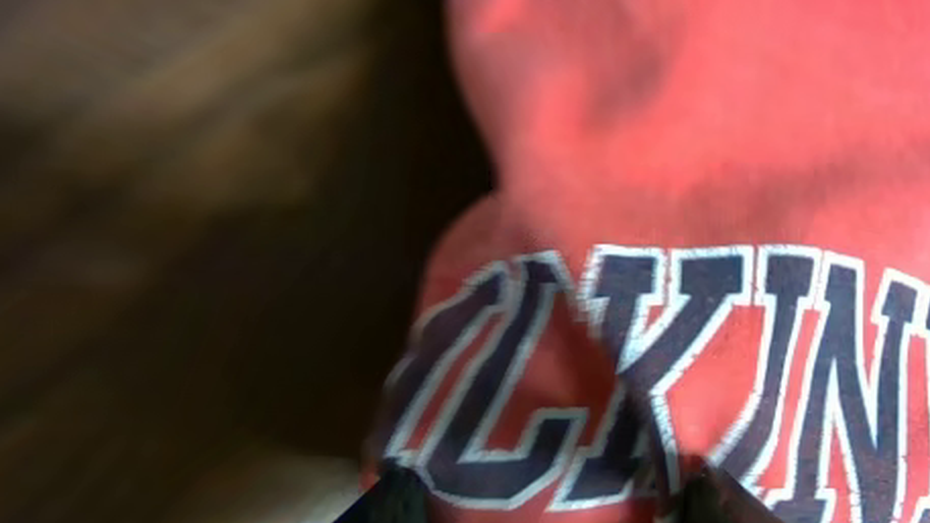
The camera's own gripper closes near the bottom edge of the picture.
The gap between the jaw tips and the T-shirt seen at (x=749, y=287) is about 4 centimeters.
